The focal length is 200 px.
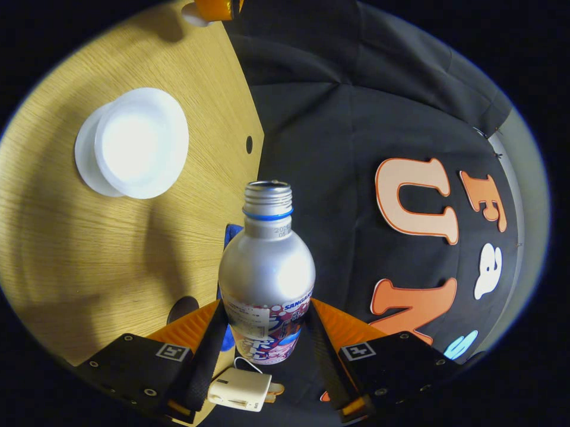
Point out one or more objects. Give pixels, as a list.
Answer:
- small cream plastic plug [238,392]
- water bottle [267,279]
- coaster [182,308]
- round white saucer [87,157]
- pale wood-grain table [60,249]
- blue cloth [230,237]

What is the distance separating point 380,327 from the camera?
37.9 centimetres

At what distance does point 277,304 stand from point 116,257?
0.18 m

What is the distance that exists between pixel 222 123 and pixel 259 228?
0.37 meters

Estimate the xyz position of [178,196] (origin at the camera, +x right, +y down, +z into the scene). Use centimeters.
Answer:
(-15.5, -2.9, 24.7)

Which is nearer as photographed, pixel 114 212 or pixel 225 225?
pixel 114 212

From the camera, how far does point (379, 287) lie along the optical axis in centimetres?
42.5

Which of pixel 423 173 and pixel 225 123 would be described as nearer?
pixel 225 123

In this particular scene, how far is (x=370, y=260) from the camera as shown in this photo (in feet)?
1.50

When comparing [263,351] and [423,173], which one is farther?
[423,173]

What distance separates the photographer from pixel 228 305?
0.10 meters

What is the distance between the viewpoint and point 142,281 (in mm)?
170

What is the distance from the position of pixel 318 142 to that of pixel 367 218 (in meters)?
0.33

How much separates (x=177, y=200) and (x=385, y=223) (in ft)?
1.64

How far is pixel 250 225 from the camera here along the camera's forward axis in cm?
9.0

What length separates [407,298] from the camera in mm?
397

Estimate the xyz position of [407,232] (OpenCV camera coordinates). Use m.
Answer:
(0.352, 0.058, 0.459)

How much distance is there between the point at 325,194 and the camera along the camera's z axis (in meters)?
0.54
